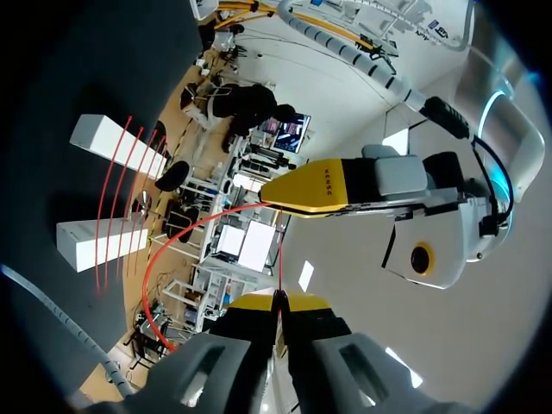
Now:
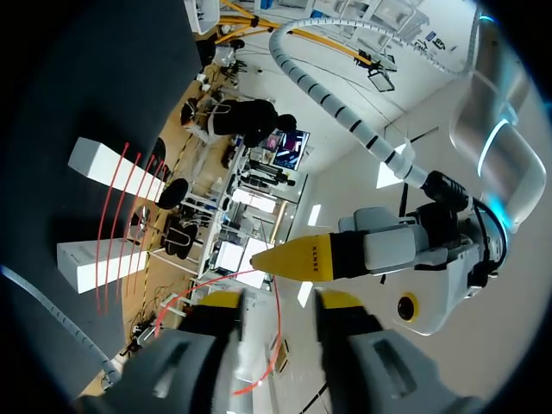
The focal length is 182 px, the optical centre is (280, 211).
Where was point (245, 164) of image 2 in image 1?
[246, 147]
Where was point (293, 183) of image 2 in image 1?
[294, 167]
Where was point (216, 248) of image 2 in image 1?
[217, 232]
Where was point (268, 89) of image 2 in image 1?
[269, 72]
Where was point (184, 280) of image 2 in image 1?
[185, 266]
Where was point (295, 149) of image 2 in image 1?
[296, 132]
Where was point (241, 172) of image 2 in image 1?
[242, 155]
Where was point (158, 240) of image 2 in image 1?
[159, 225]
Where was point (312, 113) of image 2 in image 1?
[314, 99]
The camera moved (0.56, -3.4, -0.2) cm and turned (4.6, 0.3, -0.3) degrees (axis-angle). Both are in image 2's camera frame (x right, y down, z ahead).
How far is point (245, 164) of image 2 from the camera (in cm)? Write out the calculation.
In image 1: (246, 147)
Lens distortion: small
Without the rotation = (246, 147) rotated by (-4.6, -0.3, 0.3) degrees = (246, 163)
Parallax in x = 246 - 245 = 1 px, too small to triangulate
Depth ≈ 205.0 cm
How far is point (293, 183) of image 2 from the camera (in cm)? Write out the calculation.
In image 1: (294, 167)
Lens distortion: small
Without the rotation = (294, 167) rotated by (-4.6, -0.3, 0.3) degrees = (293, 182)
Parallax in y = 182 - 183 = -1 px, too small to triangulate
Depth ≈ 445.1 cm
